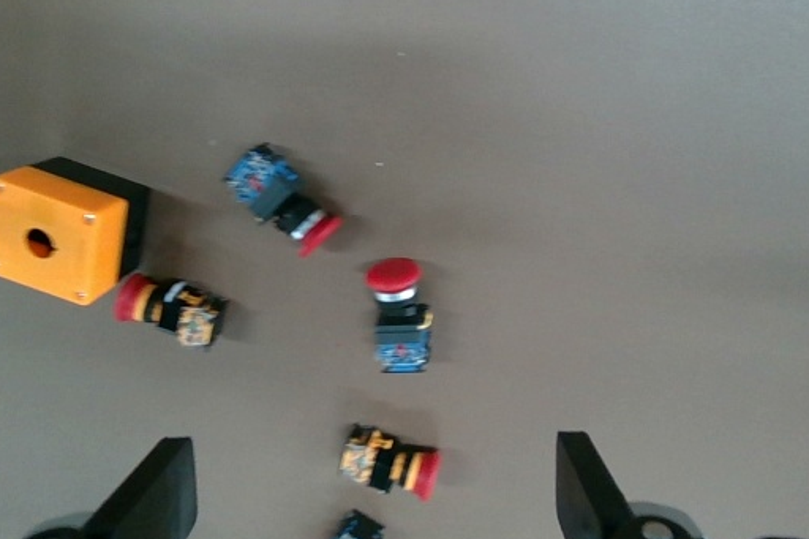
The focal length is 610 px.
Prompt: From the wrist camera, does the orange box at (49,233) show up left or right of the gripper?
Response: Left

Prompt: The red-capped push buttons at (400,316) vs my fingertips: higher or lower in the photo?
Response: Higher

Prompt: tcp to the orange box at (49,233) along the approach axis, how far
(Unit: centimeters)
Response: About 24.2 cm

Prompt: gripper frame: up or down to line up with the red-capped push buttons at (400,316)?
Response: Down

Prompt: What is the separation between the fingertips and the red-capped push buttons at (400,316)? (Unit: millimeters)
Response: About 271 mm

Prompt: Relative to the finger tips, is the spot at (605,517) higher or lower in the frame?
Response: Lower

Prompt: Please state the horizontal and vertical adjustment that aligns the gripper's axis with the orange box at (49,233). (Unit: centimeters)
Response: Left 23.4 cm and up 2.9 cm

